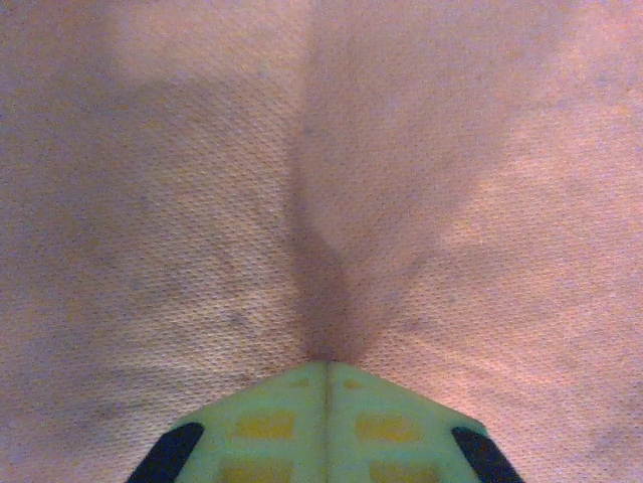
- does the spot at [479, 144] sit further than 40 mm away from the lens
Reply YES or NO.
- YES
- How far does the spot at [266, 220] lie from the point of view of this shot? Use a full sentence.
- The camera sees the spot at [266, 220] at a depth of 91 mm.
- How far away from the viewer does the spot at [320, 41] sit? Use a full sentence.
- The depth of the spot at [320, 41] is 87 mm.
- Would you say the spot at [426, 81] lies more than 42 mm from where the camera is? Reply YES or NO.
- YES
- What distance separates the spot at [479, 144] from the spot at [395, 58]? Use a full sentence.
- The real-world distance between the spot at [479, 144] and the spot at [395, 58] is approximately 28 mm.
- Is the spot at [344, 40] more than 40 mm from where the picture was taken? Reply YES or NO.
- YES
